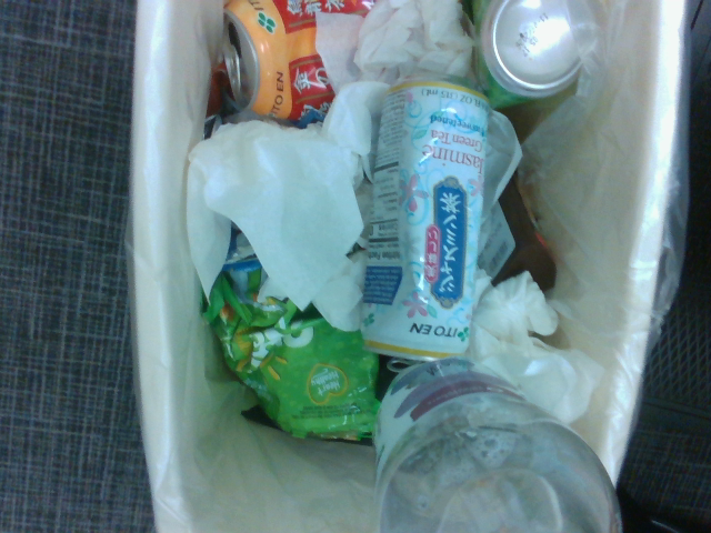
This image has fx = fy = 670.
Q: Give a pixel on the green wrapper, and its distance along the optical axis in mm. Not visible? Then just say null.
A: [309, 376], 383 millimeters
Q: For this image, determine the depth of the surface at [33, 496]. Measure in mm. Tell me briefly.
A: Close to 720 millimeters.
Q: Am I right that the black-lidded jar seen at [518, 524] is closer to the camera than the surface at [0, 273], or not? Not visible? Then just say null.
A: null
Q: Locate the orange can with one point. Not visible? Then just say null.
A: [270, 61]
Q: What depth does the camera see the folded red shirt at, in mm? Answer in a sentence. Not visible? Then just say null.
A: null
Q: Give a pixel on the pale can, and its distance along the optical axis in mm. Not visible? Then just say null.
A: [428, 221], 328 millimeters
